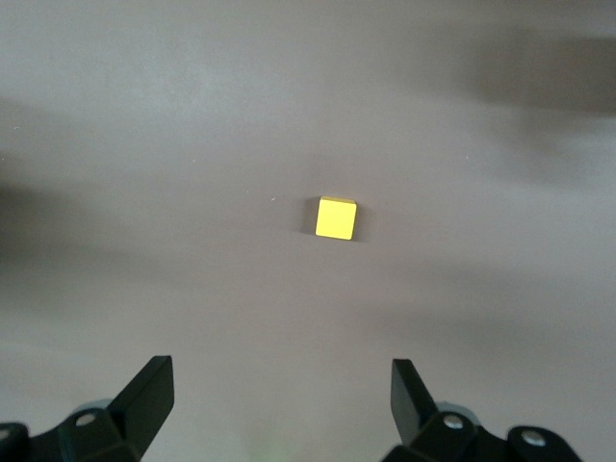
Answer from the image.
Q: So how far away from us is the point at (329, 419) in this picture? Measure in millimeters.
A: ~624 mm
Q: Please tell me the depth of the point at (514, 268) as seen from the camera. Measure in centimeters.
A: ~55.2 cm
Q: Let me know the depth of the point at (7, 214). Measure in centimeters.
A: ~59.2 cm
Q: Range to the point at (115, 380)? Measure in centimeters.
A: ~64.0 cm
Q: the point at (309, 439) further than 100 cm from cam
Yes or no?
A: No
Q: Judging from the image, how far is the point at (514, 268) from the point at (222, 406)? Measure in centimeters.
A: ~52.3 cm
